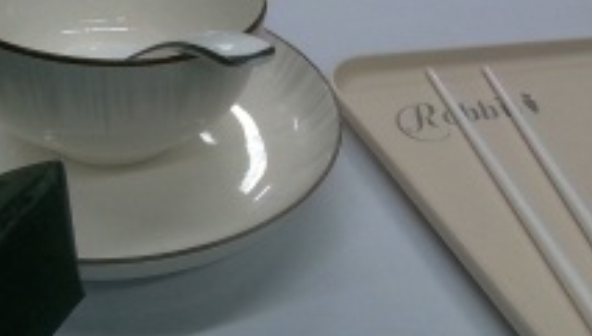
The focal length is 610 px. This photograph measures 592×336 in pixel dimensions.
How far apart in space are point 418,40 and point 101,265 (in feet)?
0.902

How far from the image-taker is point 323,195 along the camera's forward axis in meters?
0.259

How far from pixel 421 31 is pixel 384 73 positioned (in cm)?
7.7

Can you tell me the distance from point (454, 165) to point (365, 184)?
0.050m

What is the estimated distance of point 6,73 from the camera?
0.180 meters

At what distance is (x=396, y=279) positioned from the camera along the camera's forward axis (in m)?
0.231

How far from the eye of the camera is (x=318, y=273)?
0.739ft

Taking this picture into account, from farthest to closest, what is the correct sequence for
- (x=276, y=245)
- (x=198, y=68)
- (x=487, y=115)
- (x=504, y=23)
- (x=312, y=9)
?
1. (x=504, y=23)
2. (x=312, y=9)
3. (x=487, y=115)
4. (x=276, y=245)
5. (x=198, y=68)

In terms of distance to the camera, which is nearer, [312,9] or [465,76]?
[465,76]

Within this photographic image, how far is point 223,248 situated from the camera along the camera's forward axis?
192 mm

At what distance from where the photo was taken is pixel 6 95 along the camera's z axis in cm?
18.6

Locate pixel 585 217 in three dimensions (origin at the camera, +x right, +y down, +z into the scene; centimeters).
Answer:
(13.0, 2.2, 27.1)

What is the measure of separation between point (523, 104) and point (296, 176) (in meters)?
0.175

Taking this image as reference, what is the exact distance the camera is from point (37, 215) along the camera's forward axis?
7.9 centimetres

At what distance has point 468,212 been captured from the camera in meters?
0.263

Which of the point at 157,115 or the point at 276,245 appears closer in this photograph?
the point at 157,115

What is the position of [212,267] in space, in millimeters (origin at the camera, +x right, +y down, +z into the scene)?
(-30, 36, 219)

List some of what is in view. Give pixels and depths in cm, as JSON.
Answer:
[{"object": "bowl", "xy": [87, 37], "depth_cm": 25.9}]
